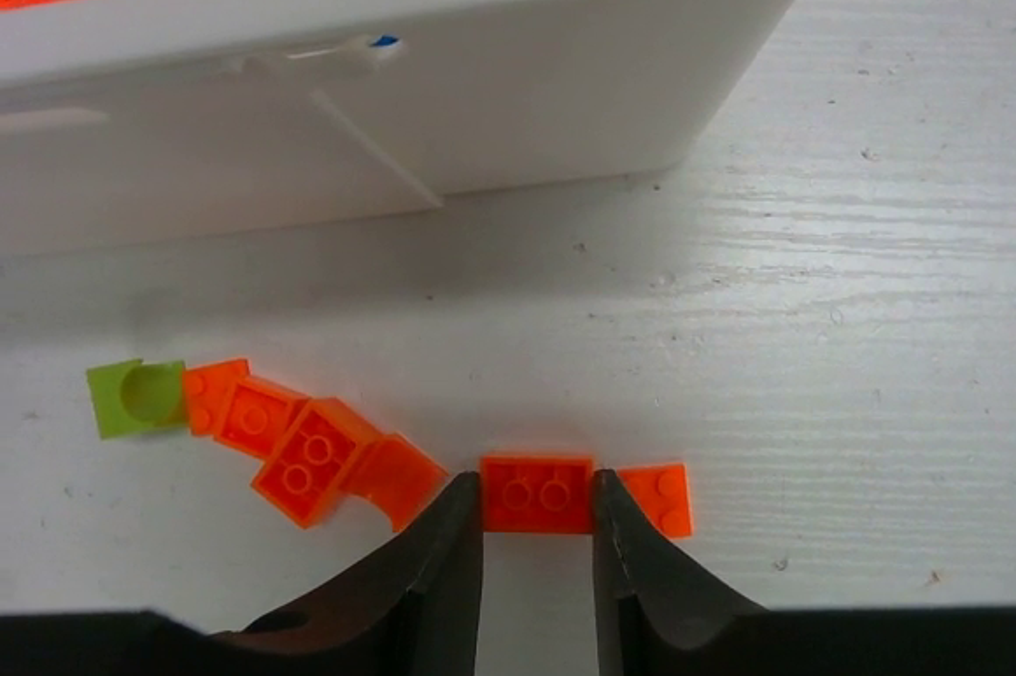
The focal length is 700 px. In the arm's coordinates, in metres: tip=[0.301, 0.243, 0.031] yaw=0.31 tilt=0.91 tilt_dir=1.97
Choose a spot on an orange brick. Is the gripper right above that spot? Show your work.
Orange brick: pixel (328, 436)
Where the gripper would land: (539, 486)
Error right in the picture ≈ -0.045 m
Error up in the picture ≈ 0.011 m
Picture right, in the arm's axes = (cos(yaw), sin(yaw)) = (cos(0.31), sin(0.31)) = (0.952, 0.305)
Picture up, in the arm's axes = (-sin(yaw), cos(yaw)) = (-0.305, 0.952)
Move = error right × picture right + error up × picture up = -0.045 × (0.952, 0.305) + 0.011 × (-0.305, 0.952) = (-0.046, -0.003) m
New position = tip + move = (0.301, 0.243) + (-0.046, -0.003) = (0.255, 0.240) m
Length of the move = √((-0.046)² + (-0.003)²) = 0.046 m
Lined up (within 0.02 m)? 0.046 ≥ 0.02, so no
